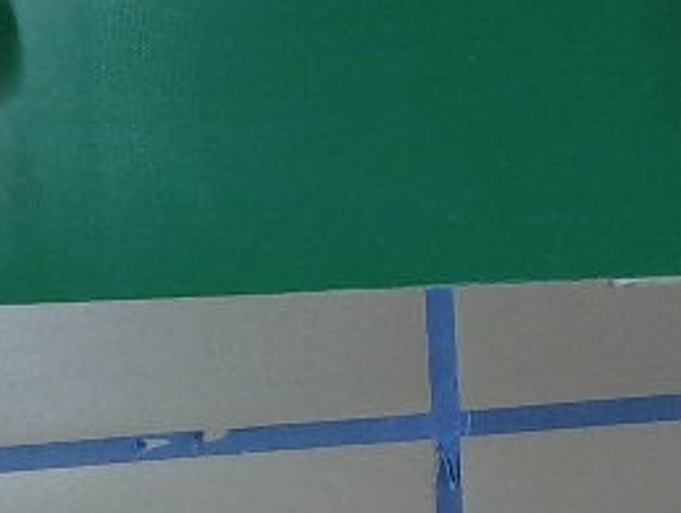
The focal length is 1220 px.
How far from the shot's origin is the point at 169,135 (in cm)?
34.6

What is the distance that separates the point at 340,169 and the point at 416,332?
0.106 m

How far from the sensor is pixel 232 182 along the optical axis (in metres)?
0.349

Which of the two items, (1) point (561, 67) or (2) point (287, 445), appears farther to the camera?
(2) point (287, 445)

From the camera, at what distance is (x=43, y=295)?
0.358 m

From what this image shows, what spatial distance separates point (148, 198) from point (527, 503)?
195mm

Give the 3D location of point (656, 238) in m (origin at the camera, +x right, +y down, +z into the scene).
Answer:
(0.091, -0.005, 0.353)

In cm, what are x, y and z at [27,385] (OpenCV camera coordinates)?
(-11.2, 4.6, 44.2)

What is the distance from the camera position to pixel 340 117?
34.4 centimetres

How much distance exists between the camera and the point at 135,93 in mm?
343

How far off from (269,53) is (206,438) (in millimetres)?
166

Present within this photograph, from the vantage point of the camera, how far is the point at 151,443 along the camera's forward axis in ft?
1.473

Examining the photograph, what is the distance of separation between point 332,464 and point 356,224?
5.14 inches

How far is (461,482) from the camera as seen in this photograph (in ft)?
1.490

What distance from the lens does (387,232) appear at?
1.158ft

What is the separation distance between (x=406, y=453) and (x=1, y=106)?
7.73 inches

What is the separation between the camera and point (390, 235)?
0.353 m

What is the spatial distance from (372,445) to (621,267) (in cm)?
13.5

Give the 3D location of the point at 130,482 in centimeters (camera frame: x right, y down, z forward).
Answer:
(-7.7, 8.2, 45.4)
